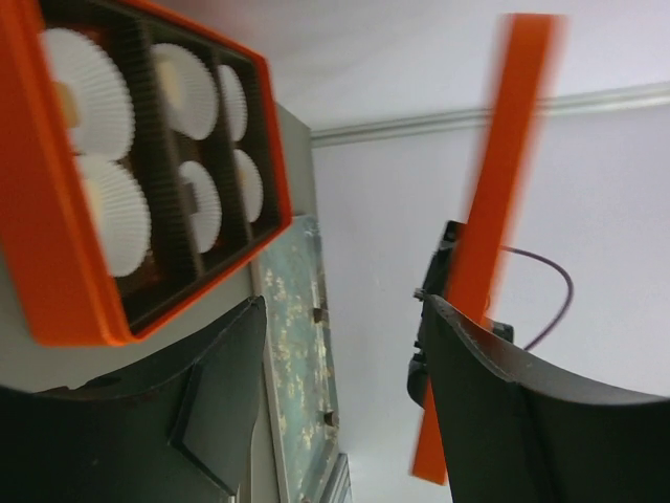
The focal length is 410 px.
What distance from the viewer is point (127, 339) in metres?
0.226

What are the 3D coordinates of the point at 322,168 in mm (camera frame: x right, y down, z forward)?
(-39, -188, 918)

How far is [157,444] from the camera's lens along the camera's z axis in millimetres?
64

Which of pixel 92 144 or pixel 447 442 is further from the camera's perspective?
pixel 92 144

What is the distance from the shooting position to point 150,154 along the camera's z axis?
0.973 ft

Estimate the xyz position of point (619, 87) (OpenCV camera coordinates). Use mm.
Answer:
(525, -310, 761)

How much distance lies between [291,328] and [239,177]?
30.3 centimetres

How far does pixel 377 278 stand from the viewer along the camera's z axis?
90.9 cm

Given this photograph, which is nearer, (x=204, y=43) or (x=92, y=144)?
(x=92, y=144)

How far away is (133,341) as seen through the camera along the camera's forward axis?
0.756 ft

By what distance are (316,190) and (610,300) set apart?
2.149ft

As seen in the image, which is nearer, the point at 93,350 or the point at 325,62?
the point at 93,350

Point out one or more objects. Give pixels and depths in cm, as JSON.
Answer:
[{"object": "orange box", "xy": [63, 304], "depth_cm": 21.8}]

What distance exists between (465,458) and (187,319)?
0.334 metres

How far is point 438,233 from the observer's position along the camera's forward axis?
87.9cm

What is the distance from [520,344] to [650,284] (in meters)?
0.274

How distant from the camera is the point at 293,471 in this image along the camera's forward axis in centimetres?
60.3

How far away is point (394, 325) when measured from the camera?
91.0 cm
